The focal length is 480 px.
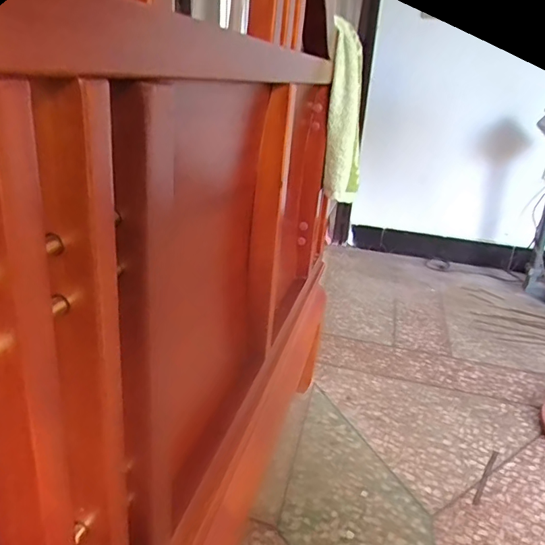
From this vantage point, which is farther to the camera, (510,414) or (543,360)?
(543,360)

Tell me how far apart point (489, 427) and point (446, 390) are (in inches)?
5.74

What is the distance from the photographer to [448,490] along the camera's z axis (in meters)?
0.98

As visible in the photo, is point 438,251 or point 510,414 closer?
point 510,414

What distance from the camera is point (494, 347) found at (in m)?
1.52

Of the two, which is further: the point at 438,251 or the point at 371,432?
the point at 438,251

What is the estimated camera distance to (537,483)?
3.337ft

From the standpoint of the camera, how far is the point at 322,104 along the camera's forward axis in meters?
0.83

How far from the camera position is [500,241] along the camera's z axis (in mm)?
2302

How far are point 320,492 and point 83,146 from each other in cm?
92.1

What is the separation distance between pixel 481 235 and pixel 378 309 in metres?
1.02

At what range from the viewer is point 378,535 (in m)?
0.88

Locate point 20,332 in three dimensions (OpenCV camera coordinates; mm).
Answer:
(-101, 24, 190)

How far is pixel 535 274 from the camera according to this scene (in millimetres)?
1873

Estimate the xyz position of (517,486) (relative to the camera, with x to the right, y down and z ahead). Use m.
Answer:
(0.518, 0.452, 1.005)

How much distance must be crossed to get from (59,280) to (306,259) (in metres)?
0.75

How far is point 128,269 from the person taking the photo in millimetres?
290

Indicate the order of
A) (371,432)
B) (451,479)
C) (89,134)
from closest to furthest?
(89,134) → (451,479) → (371,432)

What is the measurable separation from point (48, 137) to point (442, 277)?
1945 millimetres

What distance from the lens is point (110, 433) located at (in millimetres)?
278

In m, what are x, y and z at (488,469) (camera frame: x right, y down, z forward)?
(0.475, 0.432, 1.046)

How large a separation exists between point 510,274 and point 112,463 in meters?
2.15

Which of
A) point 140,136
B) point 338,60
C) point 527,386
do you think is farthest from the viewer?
point 527,386
